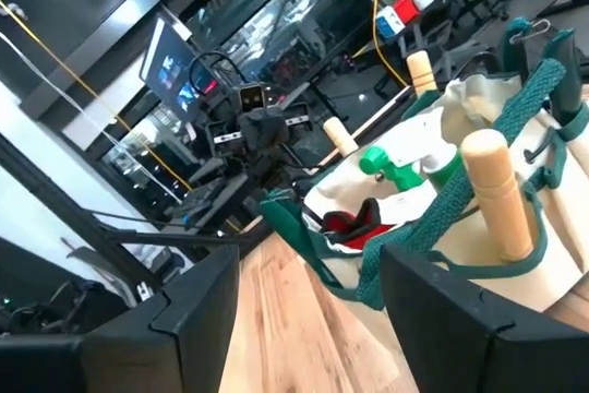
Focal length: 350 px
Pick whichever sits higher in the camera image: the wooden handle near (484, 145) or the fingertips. the wooden handle near (484, 145)
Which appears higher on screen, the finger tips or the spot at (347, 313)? the finger tips
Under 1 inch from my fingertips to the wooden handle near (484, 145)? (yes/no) no
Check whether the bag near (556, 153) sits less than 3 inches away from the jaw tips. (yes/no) no
